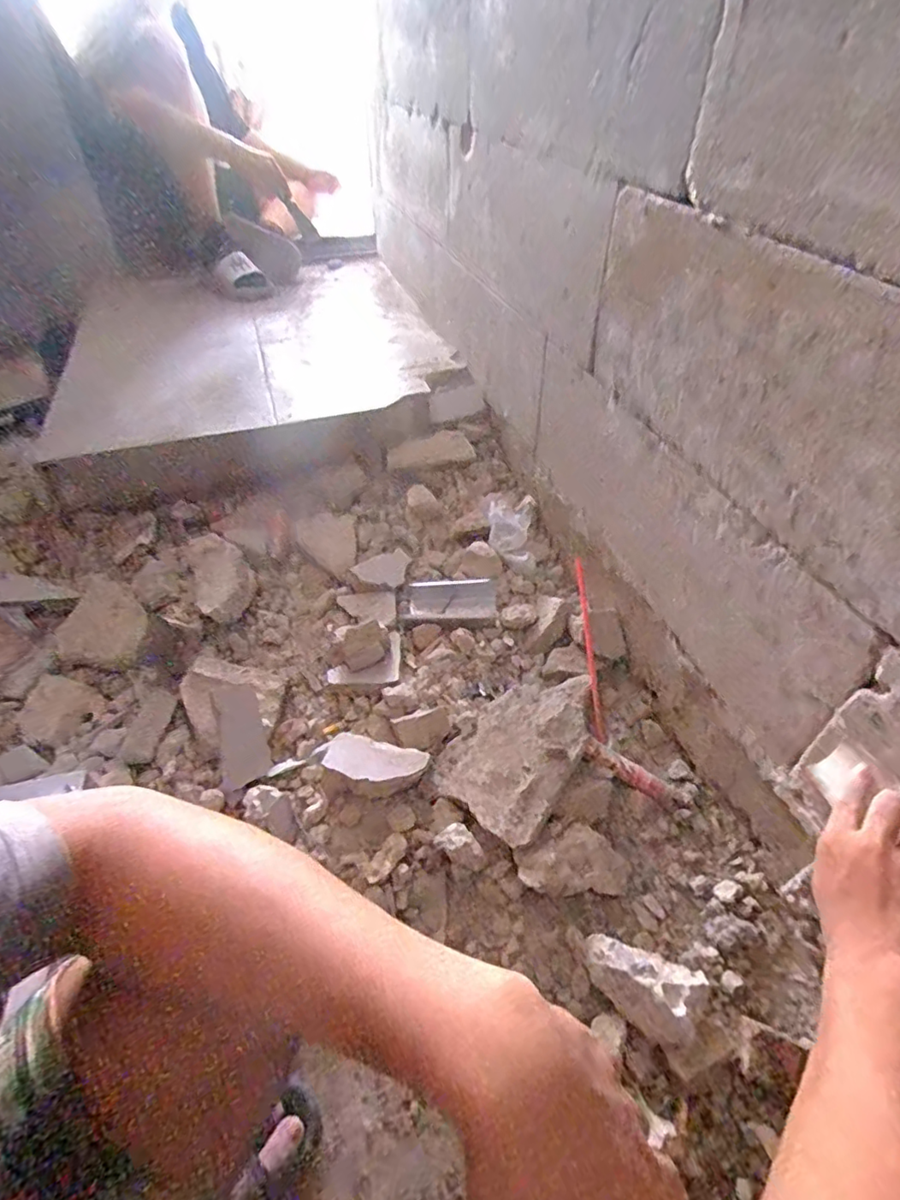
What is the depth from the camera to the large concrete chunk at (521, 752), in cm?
71.4
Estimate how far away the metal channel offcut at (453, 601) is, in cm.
92.9
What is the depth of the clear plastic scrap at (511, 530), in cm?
98.2
